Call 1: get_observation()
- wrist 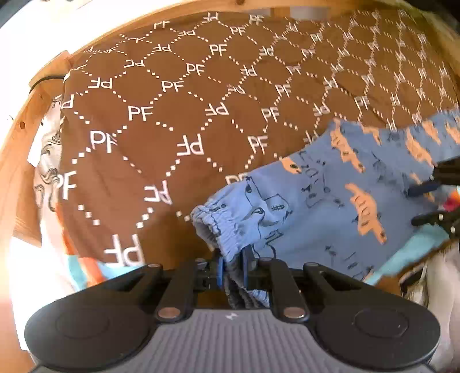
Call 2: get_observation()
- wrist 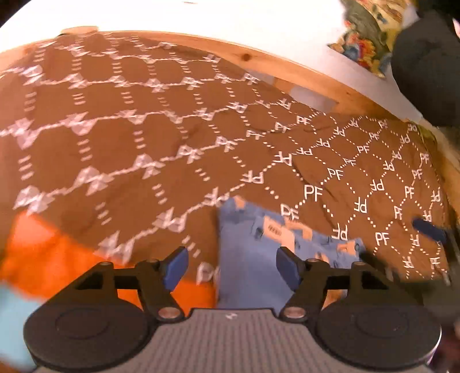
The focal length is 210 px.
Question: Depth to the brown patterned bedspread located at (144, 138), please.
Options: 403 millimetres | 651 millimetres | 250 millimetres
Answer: 250 millimetres

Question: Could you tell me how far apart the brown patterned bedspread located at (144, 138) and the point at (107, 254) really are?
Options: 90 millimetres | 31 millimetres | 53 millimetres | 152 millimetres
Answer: 152 millimetres

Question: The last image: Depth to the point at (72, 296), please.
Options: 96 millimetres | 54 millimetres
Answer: 54 millimetres

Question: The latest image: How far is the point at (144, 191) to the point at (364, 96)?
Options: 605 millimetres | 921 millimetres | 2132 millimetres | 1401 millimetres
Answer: 605 millimetres

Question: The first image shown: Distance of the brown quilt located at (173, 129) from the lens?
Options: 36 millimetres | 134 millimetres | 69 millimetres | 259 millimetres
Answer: 259 millimetres

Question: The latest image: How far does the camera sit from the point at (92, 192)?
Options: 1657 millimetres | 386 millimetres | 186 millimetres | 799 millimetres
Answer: 186 millimetres

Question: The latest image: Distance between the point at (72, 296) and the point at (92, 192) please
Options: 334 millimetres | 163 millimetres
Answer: 163 millimetres

